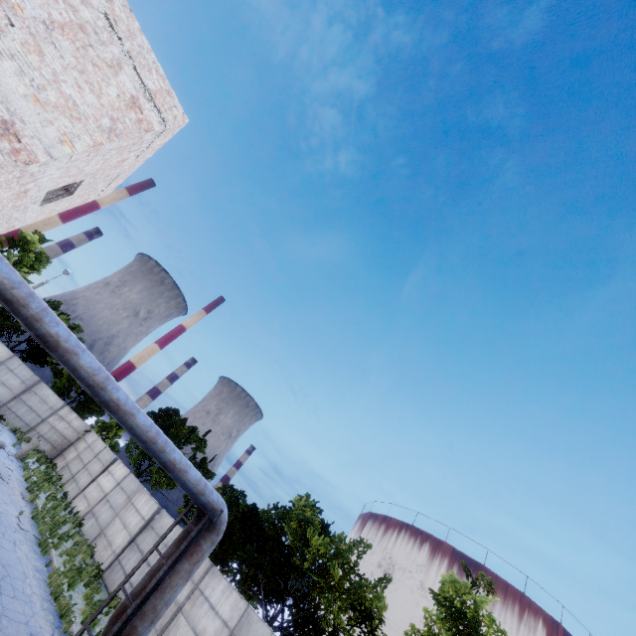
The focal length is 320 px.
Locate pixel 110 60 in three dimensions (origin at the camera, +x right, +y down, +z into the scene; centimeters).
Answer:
(-619, -770, 950)

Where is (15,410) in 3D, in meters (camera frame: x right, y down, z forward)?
(-25.16, 7.72, 26.44)

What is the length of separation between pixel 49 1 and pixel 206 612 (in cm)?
2088

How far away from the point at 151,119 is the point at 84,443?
29.7 m

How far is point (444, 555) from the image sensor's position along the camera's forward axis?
6369cm

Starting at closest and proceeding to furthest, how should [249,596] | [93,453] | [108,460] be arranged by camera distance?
[249,596] → [108,460] → [93,453]

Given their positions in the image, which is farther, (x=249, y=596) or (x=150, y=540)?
(x=150, y=540)

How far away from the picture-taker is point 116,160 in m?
11.9

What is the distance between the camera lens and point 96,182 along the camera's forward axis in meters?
13.9

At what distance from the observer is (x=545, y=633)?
55.8m

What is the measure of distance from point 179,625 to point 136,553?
5.35 meters

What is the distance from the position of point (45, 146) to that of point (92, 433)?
2930cm

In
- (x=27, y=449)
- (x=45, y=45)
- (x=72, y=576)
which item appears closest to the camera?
(x=45, y=45)

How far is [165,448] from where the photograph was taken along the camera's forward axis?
8773 mm

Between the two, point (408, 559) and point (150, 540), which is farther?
point (408, 559)

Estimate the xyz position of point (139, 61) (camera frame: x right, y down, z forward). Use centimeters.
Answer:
(-564, -813, 1006)

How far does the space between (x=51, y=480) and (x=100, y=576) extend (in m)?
10.8

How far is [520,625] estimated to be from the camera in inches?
2189

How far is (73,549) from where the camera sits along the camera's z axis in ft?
50.0

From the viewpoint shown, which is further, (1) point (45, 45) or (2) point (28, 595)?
(2) point (28, 595)

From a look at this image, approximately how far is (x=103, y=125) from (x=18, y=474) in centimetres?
2097

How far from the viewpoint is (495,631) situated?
14.1m

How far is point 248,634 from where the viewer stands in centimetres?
1146
